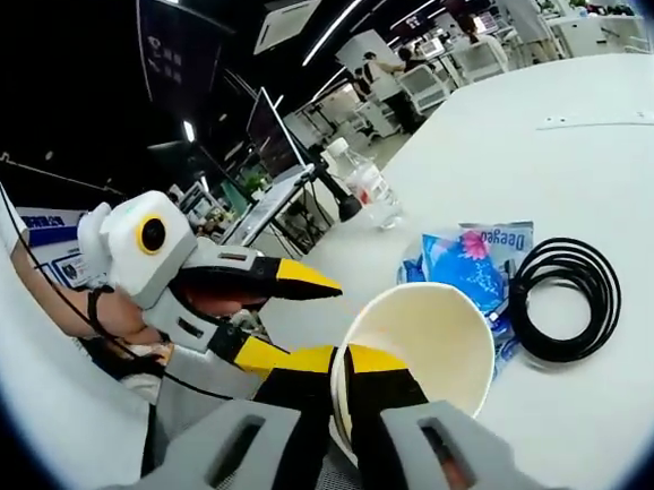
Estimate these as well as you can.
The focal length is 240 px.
Suppose the image were accidentally flipped horizontally. Would the black knob then show up to the left or right of the bottle located at (362, 178)?
Right
Looking at the front of a transparency of this image, is the black knob on the right or left of the bottle located at (362, 178)?
Left
If the robot turns its camera a little to the right, does the white paper cup move toward the middle of the view?
Yes
Suppose the lens faces north horizontally: is the white paper cup more to the west or east of the image centre?
East
